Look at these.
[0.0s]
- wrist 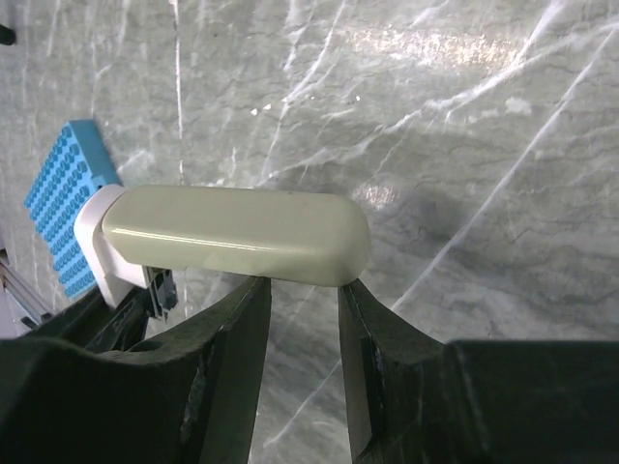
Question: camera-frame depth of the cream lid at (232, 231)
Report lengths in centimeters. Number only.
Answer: 13.0

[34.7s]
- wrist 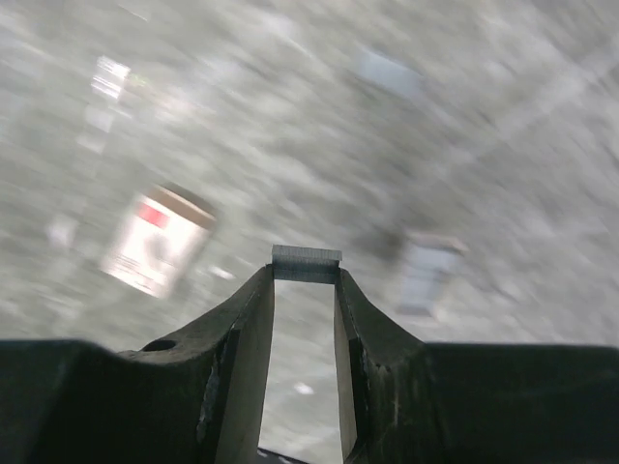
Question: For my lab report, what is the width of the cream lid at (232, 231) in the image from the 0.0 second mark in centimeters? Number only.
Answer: 3.1

